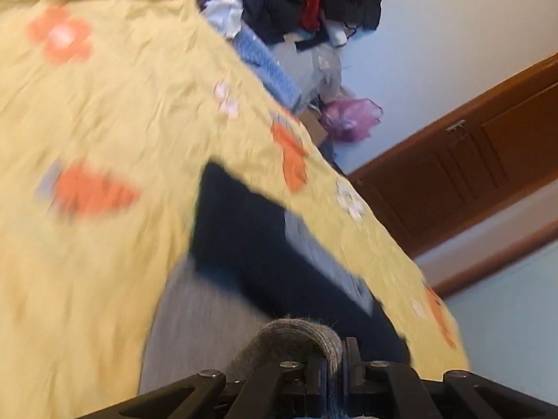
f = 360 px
Determine the physical width of the pink plastic bag.
(1) 20.4 cm
(2) 11.9 cm
(3) 34.8 cm
(4) 59.5 cm
3
What's the 3D distance the pink plastic bag seen at (x=350, y=118) to the wooden cupboard seen at (x=493, y=139)?
(1) 1037.7 cm
(2) 108.8 cm
(3) 489.3 cm
(4) 230.7 cm
2
Which one is closer up, the dark navy folded garment or the pink plastic bag?
(1) the pink plastic bag
(2) the dark navy folded garment
2
